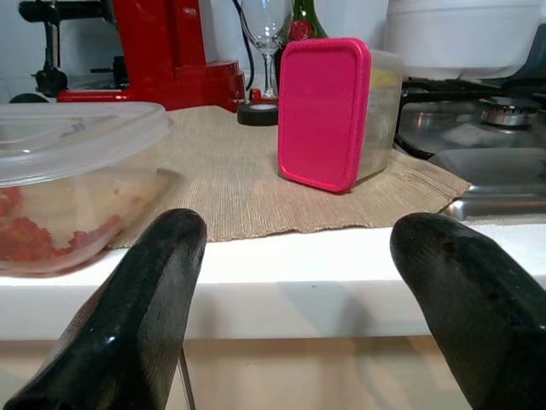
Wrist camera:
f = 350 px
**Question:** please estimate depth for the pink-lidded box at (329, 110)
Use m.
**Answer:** 0.216

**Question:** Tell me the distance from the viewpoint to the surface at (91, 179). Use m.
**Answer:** 0.161

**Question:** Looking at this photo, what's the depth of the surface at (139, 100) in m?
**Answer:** 0.479

